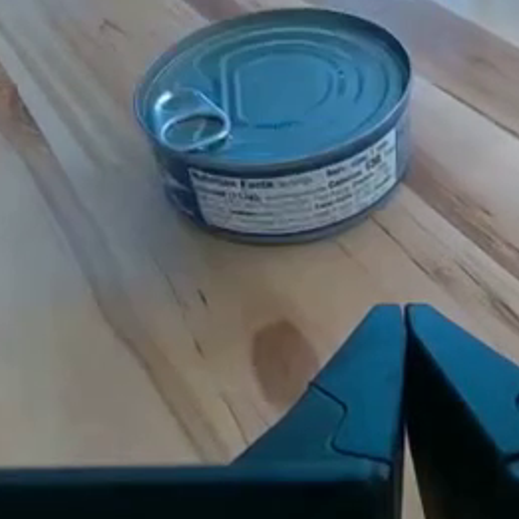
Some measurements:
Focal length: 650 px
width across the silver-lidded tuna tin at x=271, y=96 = 3 inches
